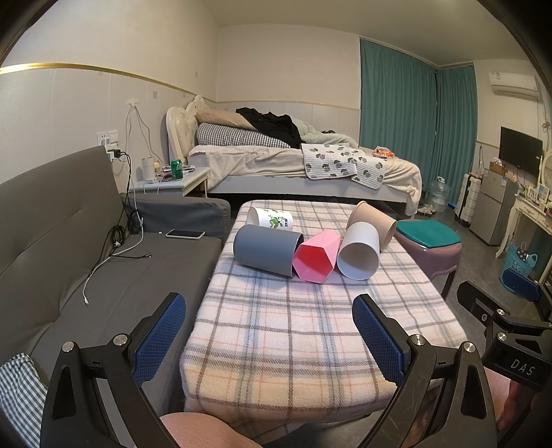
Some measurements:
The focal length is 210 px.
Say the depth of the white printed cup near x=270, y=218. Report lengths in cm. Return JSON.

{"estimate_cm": 40.9}

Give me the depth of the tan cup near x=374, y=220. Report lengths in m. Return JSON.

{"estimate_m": 0.381}

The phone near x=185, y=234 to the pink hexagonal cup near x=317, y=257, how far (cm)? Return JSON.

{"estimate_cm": 70.0}

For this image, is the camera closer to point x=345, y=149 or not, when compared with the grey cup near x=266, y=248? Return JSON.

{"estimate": false}

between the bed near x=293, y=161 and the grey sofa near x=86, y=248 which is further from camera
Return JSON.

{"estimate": "bed"}

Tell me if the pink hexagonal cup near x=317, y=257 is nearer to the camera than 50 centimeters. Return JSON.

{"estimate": true}

